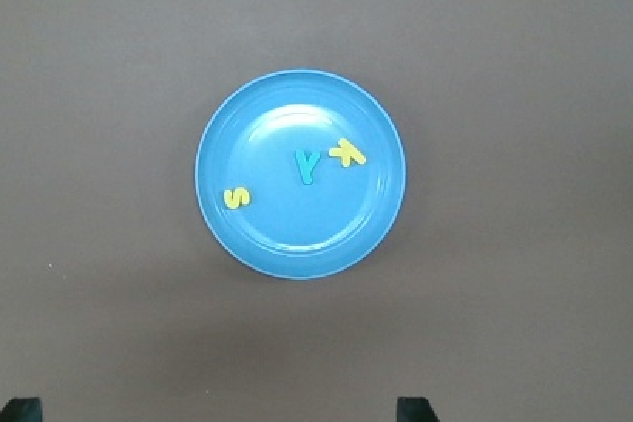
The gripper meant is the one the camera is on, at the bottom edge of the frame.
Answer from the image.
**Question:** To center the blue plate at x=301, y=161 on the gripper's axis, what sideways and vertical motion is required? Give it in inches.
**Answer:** Right by 2.0 in, up by 1.9 in.

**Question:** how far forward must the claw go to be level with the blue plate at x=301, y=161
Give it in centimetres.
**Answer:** About 41.7 cm.

